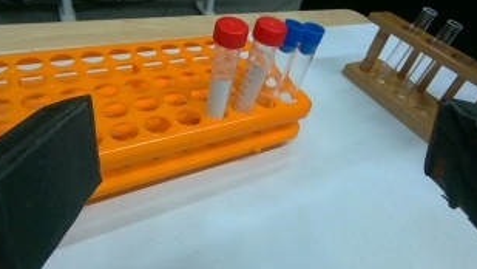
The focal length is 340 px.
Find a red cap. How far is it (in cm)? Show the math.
Pixel: (230, 28)
Endpoints: (213, 33), (247, 33)
Size in pixels = 247 - 213 = 34 px
Actual size: about 2.0 cm
Depth = focal length * actual size / size in pixels = 340 * 2.0 / 34 = 20.0 cm
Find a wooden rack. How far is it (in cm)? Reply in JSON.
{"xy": [412, 108], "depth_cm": 36.8}
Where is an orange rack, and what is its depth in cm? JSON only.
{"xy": [144, 79], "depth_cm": 26.0}
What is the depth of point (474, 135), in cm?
7.0
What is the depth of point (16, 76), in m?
0.23
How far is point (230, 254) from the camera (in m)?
0.21
